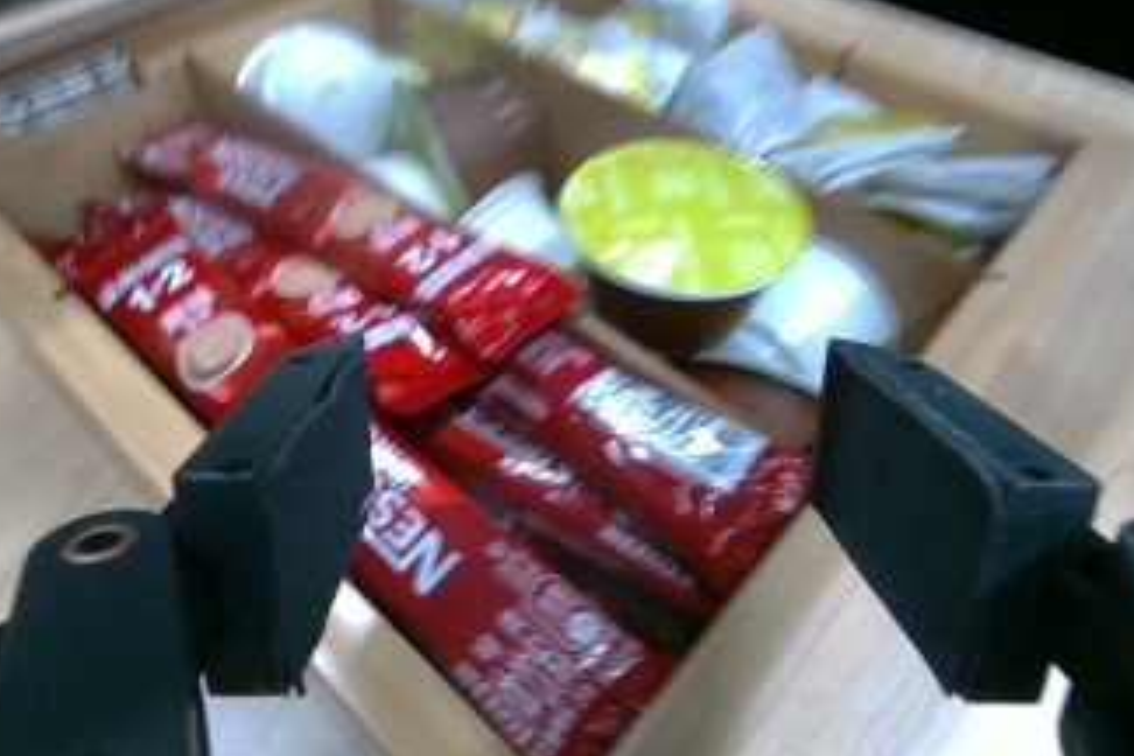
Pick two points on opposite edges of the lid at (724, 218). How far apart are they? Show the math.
Physical span ≈ 5.2 cm
Edge pixels: (565, 218), (810, 218)
Apparent span = 810 - 565 = 245 px
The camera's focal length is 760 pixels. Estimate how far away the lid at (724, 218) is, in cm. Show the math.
Depth = focal length · physical span / apparent span = 760 · 5.2 / 245 = 16.1 cm
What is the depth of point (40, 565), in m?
0.06
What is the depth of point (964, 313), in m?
0.15
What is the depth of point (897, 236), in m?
0.17
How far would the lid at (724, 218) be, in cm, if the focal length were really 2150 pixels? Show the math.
Depth = focal length · physical span / apparent span = 2150 · 5.2 / 245 = 45.6 cm
